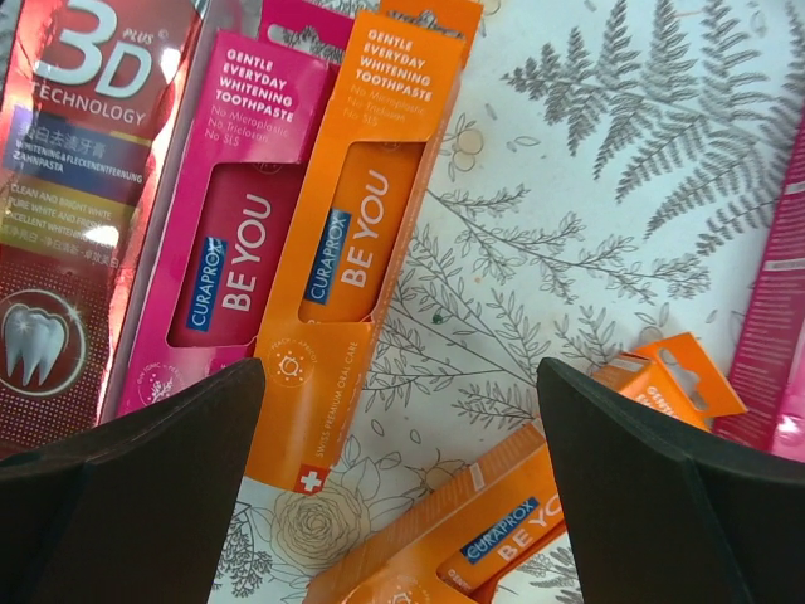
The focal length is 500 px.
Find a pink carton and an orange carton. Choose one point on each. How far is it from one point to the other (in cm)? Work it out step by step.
Pink carton: at (767, 376), depth ≈ 17.3 cm
Orange carton: at (390, 107), depth ≈ 15.8 cm
Offset across the image ≈ 16.0 cm
Depth offset = 17.3 - 15.8 = 1.5 cm
Straight-line distance = √(offset across the image² + depth offset²) = √(16.0² + 1.5²) = 16.1 cm
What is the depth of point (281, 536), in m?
0.20
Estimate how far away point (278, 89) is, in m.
0.16
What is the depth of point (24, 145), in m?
0.15
